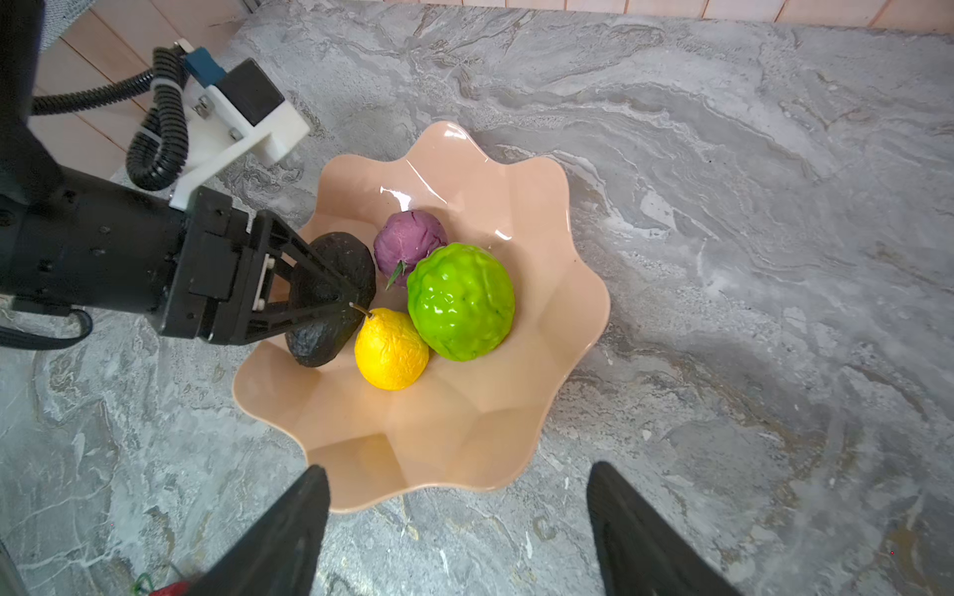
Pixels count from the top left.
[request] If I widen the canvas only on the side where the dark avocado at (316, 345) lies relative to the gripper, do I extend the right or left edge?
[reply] Left
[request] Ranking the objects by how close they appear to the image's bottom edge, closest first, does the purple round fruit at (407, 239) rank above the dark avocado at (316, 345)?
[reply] No
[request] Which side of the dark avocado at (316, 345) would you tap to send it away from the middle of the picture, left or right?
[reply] Right
